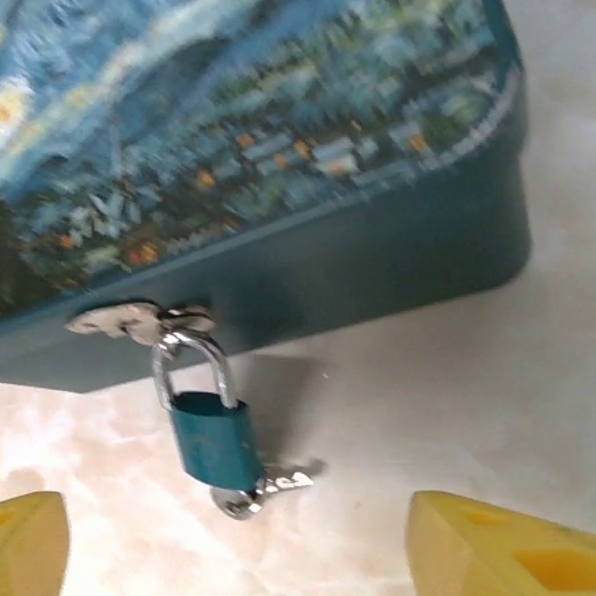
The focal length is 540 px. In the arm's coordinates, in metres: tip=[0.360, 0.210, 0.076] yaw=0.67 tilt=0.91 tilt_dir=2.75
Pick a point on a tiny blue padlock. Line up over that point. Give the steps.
Tiny blue padlock: at (212, 422)
Where the gripper would land: (361, 505)
Error right in the picture: about -0.029 m
Error up in the picture: about 0.022 m
Picture right, in the arm's axes = (cos(yaw), sin(yaw)) = (cos(0.67), sin(0.67)) = (0.784, 0.621)
Picture up, in the arm's axes = (-sin(yaw), cos(yaw)) = (-0.621, 0.784)
Move = error right * picture right + error up * picture up = -0.029 * (0.784, 0.621) + 0.022 * (-0.621, 0.784) = (-0.036, -0.001) m
Target = tip + move = (0.360, 0.210) + (-0.036, -0.001) = (0.324, 0.209) m
Distance to move = sqrt((-0.036)^2 + (-0.001)^2) = 0.036 m
Lined up before the move (within 0.02 m)? 0.036 >= 0.02, so no
